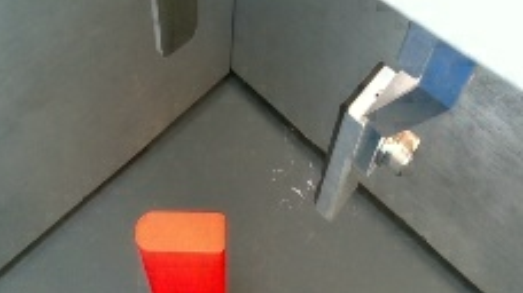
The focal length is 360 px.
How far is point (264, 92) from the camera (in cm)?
38.8
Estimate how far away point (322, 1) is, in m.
0.36
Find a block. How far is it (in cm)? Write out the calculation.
Position in the image: (184, 255)
Endpoints: (145, 271), (225, 271)
Size in pixels = 225 - 145 = 80 px
Real size ≈ 4.9 cm
Depth = focal length * real size / size in pixels = 360 * 4.9 / 80 = 22.1 cm
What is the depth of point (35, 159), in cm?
30.9
